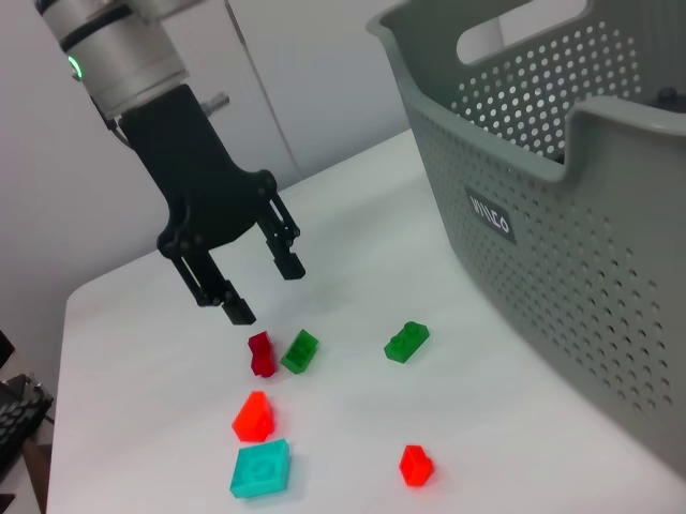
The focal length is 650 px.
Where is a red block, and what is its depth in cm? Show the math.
Pixel: (415, 465)
Edge pixels: (416, 446), (416, 485)
Size in pixels = 485 − 446 = 39 px
Real size ≈ 2.0 cm
Distance from the camera = focal length × real size ÷ size in pixels = 650 × 2.0 ÷ 39 = 33.3 cm
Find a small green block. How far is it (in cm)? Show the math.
Pixel: (403, 345)
Edge pixels: (390, 358), (422, 325)
Size in pixels = √((422 − 390)² + (358 − 325)²) = 46 px
Real size ≈ 3.3 cm
Distance from the camera = focal length × real size ÷ size in pixels = 650 × 3.3 ÷ 46 = 46.6 cm
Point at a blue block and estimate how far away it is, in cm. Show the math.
Pixel: (263, 465)
Edge pixels: (233, 475), (288, 463)
Size in pixels = √((288 − 233)² + (475 − 463)²) = 56 px
Real size ≈ 3.4 cm
Distance from the camera = focal length × real size ÷ size in pixels = 650 × 3.4 ÷ 56 = 39.5 cm
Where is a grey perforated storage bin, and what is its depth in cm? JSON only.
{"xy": [572, 245], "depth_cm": 28.4}
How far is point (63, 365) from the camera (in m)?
0.617
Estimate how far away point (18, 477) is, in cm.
85.7
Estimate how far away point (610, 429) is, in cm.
34.5
